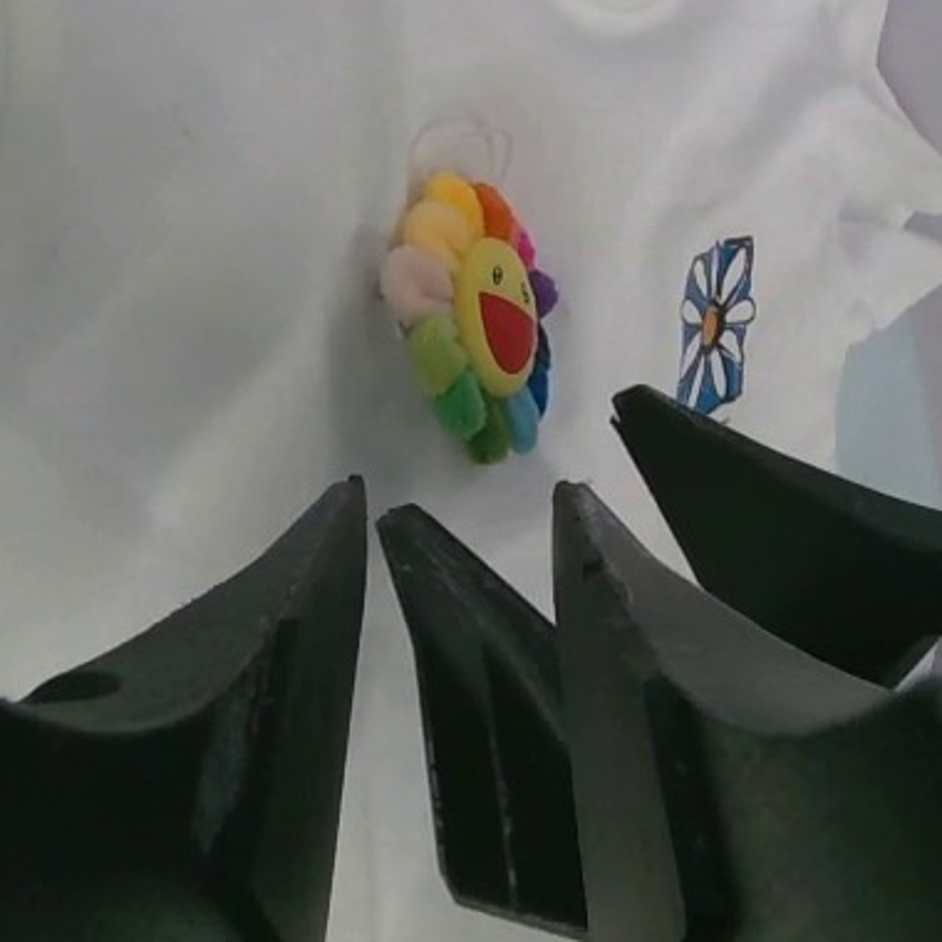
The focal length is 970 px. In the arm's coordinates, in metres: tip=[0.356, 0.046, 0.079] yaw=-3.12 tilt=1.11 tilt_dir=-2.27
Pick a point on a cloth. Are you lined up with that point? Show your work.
Cloth: pixel (53, 85)
Spot straight below the gripper: (187, 455)
Gap right in the picture ≈ -0.026 m
Gap up in the picture ≈ 0.067 m
Picture right, in the arm's axes = (cos(yaw), sin(yaw)) = (cos(-3.12), sin(-3.12)) = (-1.000, -0.022)
Picture up, in the arm's axes = (-sin(yaw), cos(yaw)) = (0.022, -1.000)
Move = gap right × picture right + gap up × picture up = -0.026 × (-1.000, -0.022) + 0.067 × (0.022, -1.000) = (0.027, -0.066) m
Target = tip + move = (0.356, 0.046) + (0.027, -0.066) = (0.383, -0.020) m
Distance to move = √(0.027² + (-0.066)²) = 0.071 m
Lined up (within 0.02 m)? 0.071 ≥ 0.02, so no
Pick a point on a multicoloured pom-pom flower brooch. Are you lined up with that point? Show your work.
Multicoloured pom-pom flower brooch: pixel (467, 291)
Spot straight below the gripper: (187, 455)
Gap right in the picture ≈ 0.067 m
Gap up in the picture ≈ 0.030 m
Picture right, in the arm's axes = (cos(yaw), sin(yaw)) = (cos(-3.12), sin(-3.12)) = (-1.000, -0.022)
Picture up, in the arm's axes = (-sin(yaw), cos(yaw)) = (0.022, -1.000)
Move = gap right × picture right + gap up × picture up = 0.067 × (-1.000, -0.022) + 0.030 × (0.022, -1.000) = (-0.066, -0.031) m
Target = tip + move = (0.356, 0.046) + (-0.066, -0.031) = (0.290, 0.015) m
Distance to move = √((-0.066)² + (-0.031)²) = 0.073 m
Lined up (within 0.02 m)? 0.073 ≥ 0.02, so no
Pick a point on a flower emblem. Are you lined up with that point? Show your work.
Flower emblem: pixel (720, 308)
Spot straight below the gripper: (187, 455)
Gap right in the picture ≈ 0.261 m
Gap up in the picture ≈ 0.014 m
Picture right, in the arm's axes = (cos(yaw), sin(yaw)) = (cos(-3.12), sin(-3.12)) = (-1.000, -0.022)
Picture up, in the arm's axes = (-sin(yaw), cos(yaw)) = (0.022, -1.000)
Move = gap right × picture right + gap up × picture up = 0.261 × (-1.000, -0.022) + 0.014 × (0.022, -1.000) = (-0.261, -0.020) m
Target = tip + move = (0.356, 0.046) + (-0.261, -0.020) = (0.095, 0.026) m
Distance to move = √((-0.261)² + (-0.020)²) = 0.262 m
Lined up (within 0.02 m)? 0.262 ≥ 0.02, so no
